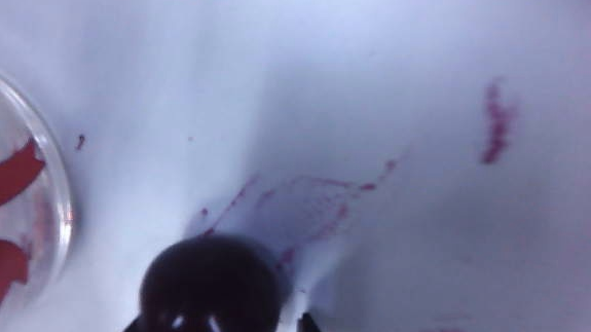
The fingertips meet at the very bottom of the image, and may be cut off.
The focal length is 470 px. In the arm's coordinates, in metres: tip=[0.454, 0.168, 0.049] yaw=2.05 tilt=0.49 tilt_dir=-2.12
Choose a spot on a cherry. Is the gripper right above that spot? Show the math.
Cherry: pixel (209, 306)
Spot straight below the gripper: (224, 317)
Error right in the picture ≈ 0.000 m
Error up in the picture ≈ 0.006 m
Picture right, in the arm's axes = (cos(yaw), sin(yaw)) = (cos(2.05), sin(2.05)) = (-0.461, 0.887)
Picture up, in the arm's axes = (-sin(yaw), cos(yaw)) = (-0.887, -0.461)
Move = error right × picture right + error up × picture up = 0.000 × (-0.461, 0.887) + 0.006 × (-0.887, -0.461) = (-0.005, -0.003) m
Goal = tip + move = (0.454, 0.168) + (-0.005, -0.003) = (0.449, 0.165) m
Length of the move = √((-0.005)² + (-0.003)²) = 0.006 m
Lined up (within 0.02 m)? 0.006 < 0.02, so yes
